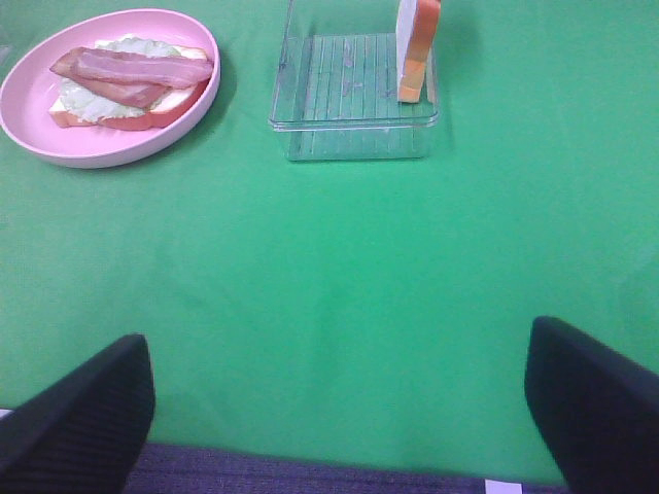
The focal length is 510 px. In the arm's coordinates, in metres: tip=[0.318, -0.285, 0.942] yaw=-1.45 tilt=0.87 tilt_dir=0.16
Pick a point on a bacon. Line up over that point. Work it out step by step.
Bacon: pixel (179, 72)
Where the gripper would land: (339, 453)
Offset right in the image ≈ -0.139 m
Offset up in the image ≈ 0.319 m
Image right, in the arm's axes = (cos(yaw), sin(yaw)) = (cos(-1.45), sin(-1.45)) = (0.121, -0.993)
Image up, in the arm's axes = (-sin(yaw), cos(yaw)) = (0.993, 0.121)
Move = offset right * image right + offset up * image up = -0.139 * (0.121, -0.993) + 0.319 * (0.993, 0.121) = (0.300, 0.177) m
Goal = tip + move = (0.318, -0.285) + (0.300, 0.177) = (0.618, -0.108) m
Distance to move = sqrt(0.300^2 + 0.177^2) = 0.348 m
Lined up to begin with (within 0.02 m)? 0.348 >= 0.02, so no
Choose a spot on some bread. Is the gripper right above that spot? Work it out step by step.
Bread: pixel (413, 30)
Where the gripper would land: (339, 453)
Offset right in the image ≈ 0.063 m
Offset up in the image ≈ 0.295 m
Image right, in the arm's axes = (cos(yaw), sin(yaw)) = (cos(-1.45), sin(-1.45)) = (0.121, -0.993)
Image up, in the arm's axes = (-sin(yaw), cos(yaw)) = (0.993, 0.121)
Move = offset right * image right + offset up * image up = 0.063 * (0.121, -0.993) + 0.295 * (0.993, 0.121) = (0.301, -0.027) m
Goal = tip + move = (0.318, -0.285) + (0.301, -0.027) = (0.619, -0.312) m
Distance to move = sqrt(0.301^2 + (-0.027)^2) = 0.302 m
Lined up (within 0.02 m)? 0.302 >= 0.02, so no
